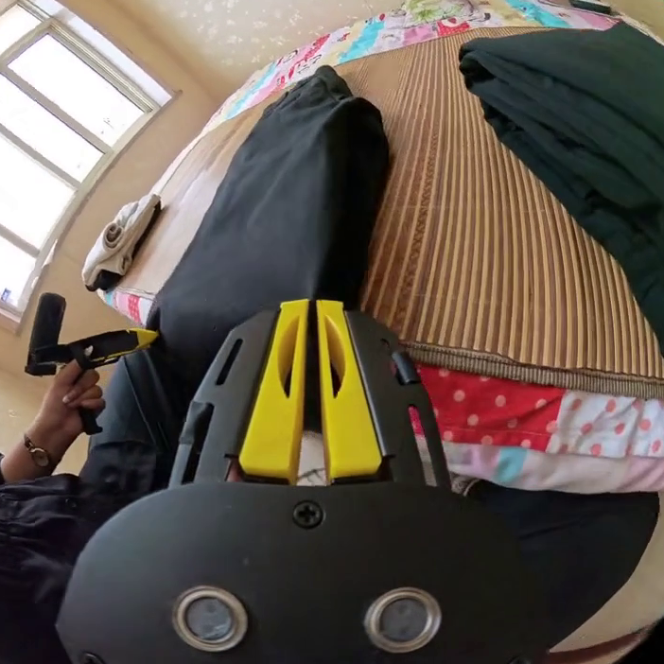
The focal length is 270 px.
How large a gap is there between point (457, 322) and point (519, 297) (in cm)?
4.7

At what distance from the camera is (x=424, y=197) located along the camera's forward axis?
217 millimetres

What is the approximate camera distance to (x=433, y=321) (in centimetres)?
17.6

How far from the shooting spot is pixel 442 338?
16.9 centimetres

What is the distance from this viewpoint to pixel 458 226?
0.628 ft

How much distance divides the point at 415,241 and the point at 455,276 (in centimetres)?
4.7

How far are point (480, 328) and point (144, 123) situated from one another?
2.011 m

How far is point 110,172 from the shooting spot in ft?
3.353

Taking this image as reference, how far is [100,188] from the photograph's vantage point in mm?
1010

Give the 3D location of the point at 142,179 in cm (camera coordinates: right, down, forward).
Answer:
(-114.5, -92.0, 118.5)

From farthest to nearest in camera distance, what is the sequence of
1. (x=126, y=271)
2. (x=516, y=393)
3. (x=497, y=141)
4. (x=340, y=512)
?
1. (x=126, y=271)
2. (x=497, y=141)
3. (x=516, y=393)
4. (x=340, y=512)

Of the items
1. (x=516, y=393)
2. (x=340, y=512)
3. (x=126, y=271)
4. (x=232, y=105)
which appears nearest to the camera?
(x=340, y=512)

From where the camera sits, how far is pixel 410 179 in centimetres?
23.2

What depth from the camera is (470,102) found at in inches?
9.37

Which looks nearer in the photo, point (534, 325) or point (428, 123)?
point (534, 325)

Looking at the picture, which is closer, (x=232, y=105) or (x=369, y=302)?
(x=369, y=302)

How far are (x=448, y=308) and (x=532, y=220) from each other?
0.103m

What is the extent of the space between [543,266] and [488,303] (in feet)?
0.170

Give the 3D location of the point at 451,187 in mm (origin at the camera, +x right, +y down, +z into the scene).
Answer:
(112, -127, 207)

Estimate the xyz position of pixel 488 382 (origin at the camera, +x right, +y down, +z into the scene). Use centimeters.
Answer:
(9.8, 3.3, 15.1)

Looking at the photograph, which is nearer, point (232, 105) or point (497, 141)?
point (497, 141)

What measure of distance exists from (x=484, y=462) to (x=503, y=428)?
0.097 feet

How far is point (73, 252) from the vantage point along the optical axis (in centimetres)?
98.9
